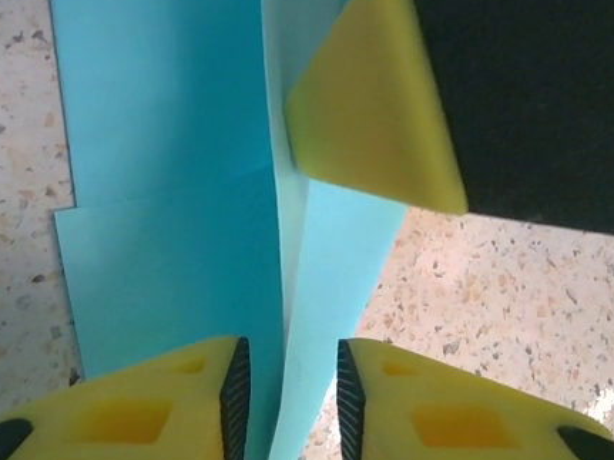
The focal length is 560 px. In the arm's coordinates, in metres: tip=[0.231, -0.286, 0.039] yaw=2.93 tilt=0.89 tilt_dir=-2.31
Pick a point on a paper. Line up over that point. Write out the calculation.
Paper: at (195, 238)
Spot straight below the gripper: (223, 352)
Error right in the image ≈ -0.007 m
Error up in the image ≈ 0.024 m
Image right, in the arm's axes = (cos(yaw), sin(yaw)) = (cos(2.93), sin(2.93)) = (-0.978, 0.210)
Image up, in the arm's axes = (-sin(yaw), cos(yaw)) = (-0.210, -0.978)
Move = error right × image right + error up × image up = -0.007 × (-0.978, 0.210) + 0.024 × (-0.210, -0.978) = (0.002, -0.025) m
New position = tip + move = (0.231, -0.286) + (0.002, -0.025) = (0.233, -0.311) m
Length of the move = √(0.002² + (-0.025)²) = 0.025 m
Already lined up (within 0.02 m)? 0.025 ≥ 0.02, so no
